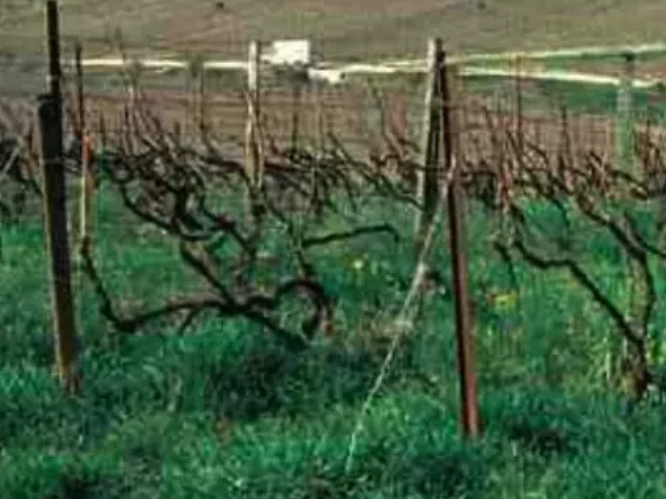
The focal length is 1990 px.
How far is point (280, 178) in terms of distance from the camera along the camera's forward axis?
12.1 meters

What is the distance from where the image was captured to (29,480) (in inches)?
237

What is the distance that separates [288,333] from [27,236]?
442 cm

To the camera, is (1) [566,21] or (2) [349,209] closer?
(2) [349,209]

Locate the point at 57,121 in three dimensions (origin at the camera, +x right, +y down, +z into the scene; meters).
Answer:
(-0.96, -0.45, 6.97)

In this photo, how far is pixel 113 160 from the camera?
12.7 meters

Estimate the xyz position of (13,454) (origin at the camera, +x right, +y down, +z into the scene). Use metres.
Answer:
(-1.02, 0.65, 6.36)

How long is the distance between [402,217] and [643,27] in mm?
25680

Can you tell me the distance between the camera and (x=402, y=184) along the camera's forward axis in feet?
45.3

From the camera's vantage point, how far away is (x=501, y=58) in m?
25.5

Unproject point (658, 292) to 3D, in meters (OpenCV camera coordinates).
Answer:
(1.45, 0.19, 8.82)

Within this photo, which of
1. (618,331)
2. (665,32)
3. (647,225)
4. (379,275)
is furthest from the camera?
(665,32)

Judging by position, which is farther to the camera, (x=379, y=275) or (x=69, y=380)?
(x=379, y=275)

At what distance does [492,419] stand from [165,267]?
3915 mm

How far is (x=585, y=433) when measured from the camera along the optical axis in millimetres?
6417

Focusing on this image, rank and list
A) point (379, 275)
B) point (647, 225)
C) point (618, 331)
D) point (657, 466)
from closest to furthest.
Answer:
point (657, 466) → point (618, 331) → point (379, 275) → point (647, 225)

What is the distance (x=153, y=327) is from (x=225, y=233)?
163cm

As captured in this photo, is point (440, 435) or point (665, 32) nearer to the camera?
point (440, 435)

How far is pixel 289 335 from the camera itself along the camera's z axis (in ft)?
23.9

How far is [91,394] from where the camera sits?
273 inches

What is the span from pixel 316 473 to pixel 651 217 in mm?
7188

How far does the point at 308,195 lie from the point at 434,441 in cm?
625

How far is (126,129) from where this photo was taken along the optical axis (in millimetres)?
15990
